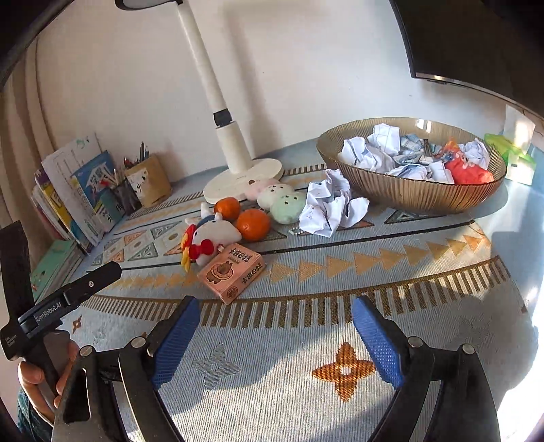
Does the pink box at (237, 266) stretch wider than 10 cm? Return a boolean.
false

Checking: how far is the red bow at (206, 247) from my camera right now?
about 21.3 cm

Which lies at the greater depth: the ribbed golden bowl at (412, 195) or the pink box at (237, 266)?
the pink box

